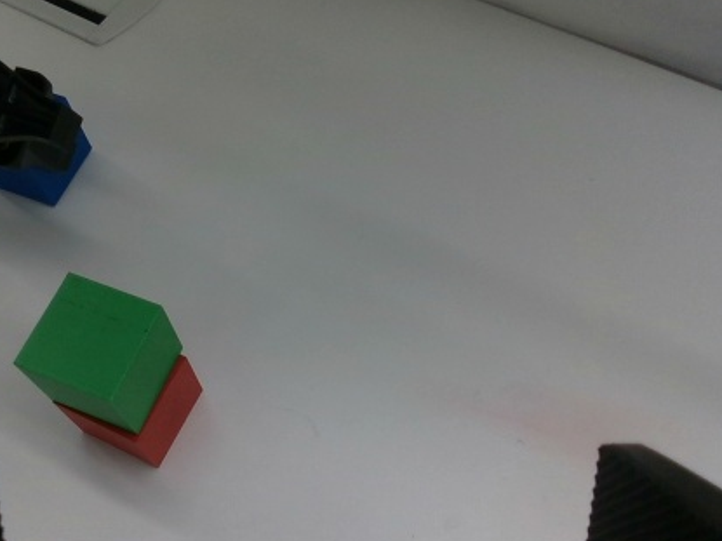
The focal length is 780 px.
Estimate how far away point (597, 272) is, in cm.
44.5
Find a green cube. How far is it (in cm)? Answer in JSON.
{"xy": [100, 352], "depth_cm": 34.0}
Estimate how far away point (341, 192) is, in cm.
48.4
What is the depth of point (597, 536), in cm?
11.7
